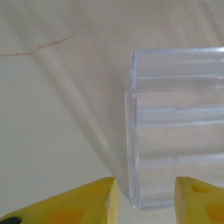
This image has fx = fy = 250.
Question: how far ahead along the gripper direction is the little seen at column 145, row 193
Answer in a sentence.
Answer: In the pointing direction, the distance still to close between the jaws and the little seen at column 145, row 193 is 8.2cm.

Question: To point my fingers straight at the little seen at column 145, row 193, up or down in my image? Answer in a sentence.
Answer: In the camera picture, the jaws need to travel toward the little seen at column 145, row 193 by going down.

